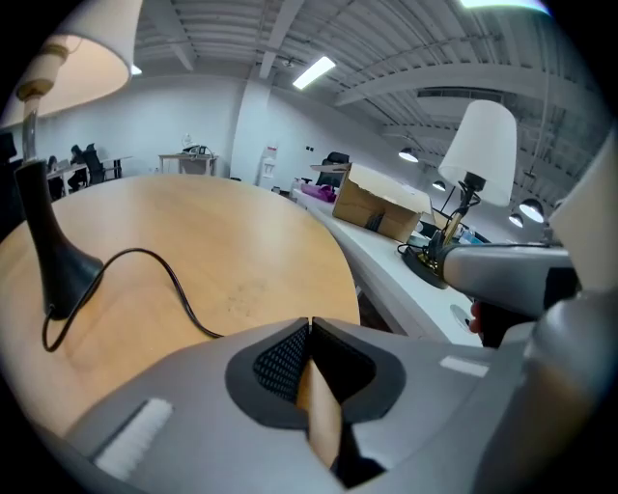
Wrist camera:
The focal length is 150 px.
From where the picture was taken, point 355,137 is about 3597 mm away.
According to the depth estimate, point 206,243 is 192 mm from the camera.
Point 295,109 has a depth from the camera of 2754 mm.
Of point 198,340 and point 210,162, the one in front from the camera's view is point 198,340.
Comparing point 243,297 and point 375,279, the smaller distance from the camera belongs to point 243,297.
